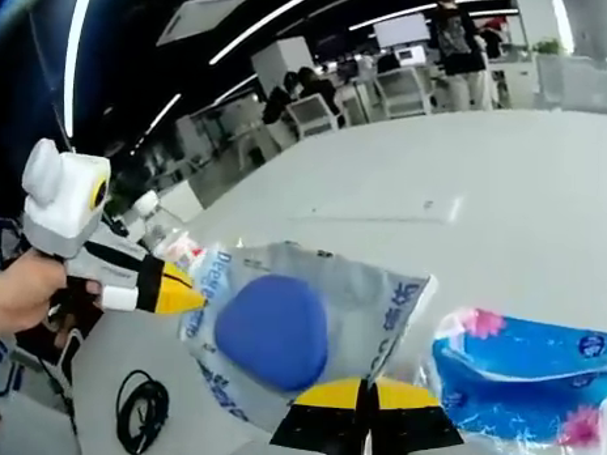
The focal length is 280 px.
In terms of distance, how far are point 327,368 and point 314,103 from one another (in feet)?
9.85

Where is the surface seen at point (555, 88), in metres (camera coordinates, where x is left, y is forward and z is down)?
(-1.475, 1.018, -0.963)

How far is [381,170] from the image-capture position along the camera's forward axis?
50.6 cm

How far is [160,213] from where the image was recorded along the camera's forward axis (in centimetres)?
30.4

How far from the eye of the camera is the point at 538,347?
0.13 meters

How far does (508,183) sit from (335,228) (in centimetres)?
25.8

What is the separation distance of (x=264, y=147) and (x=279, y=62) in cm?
155.7

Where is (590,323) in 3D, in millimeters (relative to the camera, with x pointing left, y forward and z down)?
(-210, 111, 68)

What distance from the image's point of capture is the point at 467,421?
0.372ft

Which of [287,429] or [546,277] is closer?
[287,429]

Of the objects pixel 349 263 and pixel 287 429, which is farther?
pixel 349 263

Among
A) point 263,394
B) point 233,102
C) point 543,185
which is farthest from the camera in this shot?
point 233,102

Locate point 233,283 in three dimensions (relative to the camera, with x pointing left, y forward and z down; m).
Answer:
(0.061, 0.229, 0.046)

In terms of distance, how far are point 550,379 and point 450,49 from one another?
255.8 centimetres

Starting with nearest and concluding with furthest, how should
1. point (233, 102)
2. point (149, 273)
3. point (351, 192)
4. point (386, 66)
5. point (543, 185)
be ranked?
point (149, 273)
point (543, 185)
point (351, 192)
point (386, 66)
point (233, 102)

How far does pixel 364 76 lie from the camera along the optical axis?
306.2 centimetres

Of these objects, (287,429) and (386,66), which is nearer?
(287,429)

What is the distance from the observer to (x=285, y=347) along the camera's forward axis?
0.503ft

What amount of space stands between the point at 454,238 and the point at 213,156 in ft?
17.20

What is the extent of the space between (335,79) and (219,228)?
3.33 meters

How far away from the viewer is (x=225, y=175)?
185.58 inches

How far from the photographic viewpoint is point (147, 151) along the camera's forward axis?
14.745ft

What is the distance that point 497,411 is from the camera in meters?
0.11
